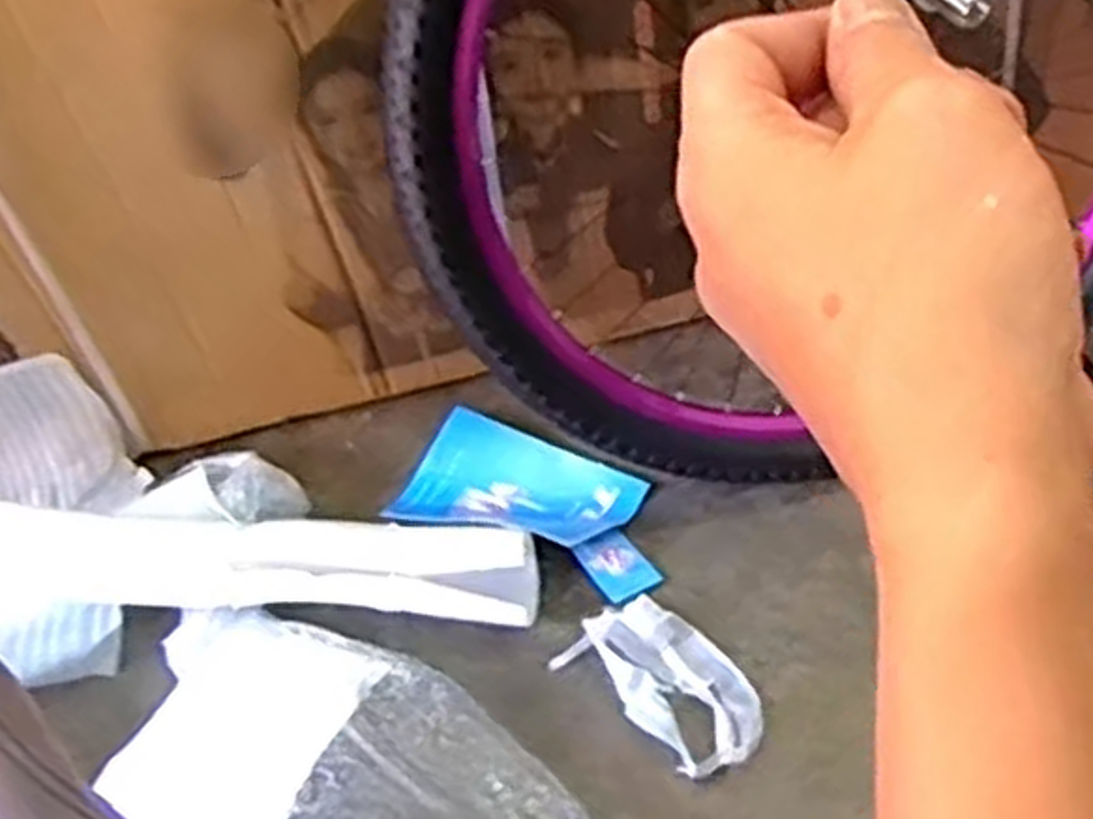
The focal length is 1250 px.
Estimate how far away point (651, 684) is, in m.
0.994
